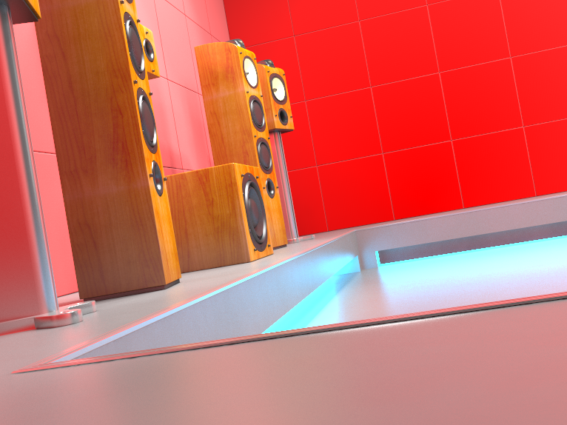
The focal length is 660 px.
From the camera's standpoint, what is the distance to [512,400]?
35 cm

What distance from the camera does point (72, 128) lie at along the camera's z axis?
1711mm

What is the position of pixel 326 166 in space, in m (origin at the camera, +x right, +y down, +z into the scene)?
(0.33, -0.34, 4.92)

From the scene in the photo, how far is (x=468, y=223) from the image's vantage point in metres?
3.94

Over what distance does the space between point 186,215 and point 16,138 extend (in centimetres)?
112

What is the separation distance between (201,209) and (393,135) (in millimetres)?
2738

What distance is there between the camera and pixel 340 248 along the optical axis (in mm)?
3301

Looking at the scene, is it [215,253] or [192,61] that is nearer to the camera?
[215,253]

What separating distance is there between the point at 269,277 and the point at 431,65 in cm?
335

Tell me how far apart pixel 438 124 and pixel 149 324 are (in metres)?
4.01

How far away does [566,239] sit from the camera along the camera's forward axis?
3.75 meters

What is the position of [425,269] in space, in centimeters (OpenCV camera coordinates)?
(74, 30, 344)

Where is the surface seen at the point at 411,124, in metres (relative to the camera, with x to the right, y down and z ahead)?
(0.93, -0.64, 4.78)

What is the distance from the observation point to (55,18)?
1716 mm

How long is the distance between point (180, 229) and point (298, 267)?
47 cm

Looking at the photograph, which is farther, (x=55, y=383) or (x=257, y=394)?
(x=55, y=383)

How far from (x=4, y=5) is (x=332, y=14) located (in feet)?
12.6

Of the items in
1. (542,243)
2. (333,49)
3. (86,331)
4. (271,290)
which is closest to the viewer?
(86,331)

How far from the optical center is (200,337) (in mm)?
1260

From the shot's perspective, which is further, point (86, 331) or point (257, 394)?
point (86, 331)

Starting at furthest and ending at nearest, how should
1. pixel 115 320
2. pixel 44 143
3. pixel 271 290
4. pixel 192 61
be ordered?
1. pixel 192 61
2. pixel 44 143
3. pixel 271 290
4. pixel 115 320

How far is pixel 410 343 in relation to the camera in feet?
1.78

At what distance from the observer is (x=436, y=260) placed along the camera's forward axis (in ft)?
12.7
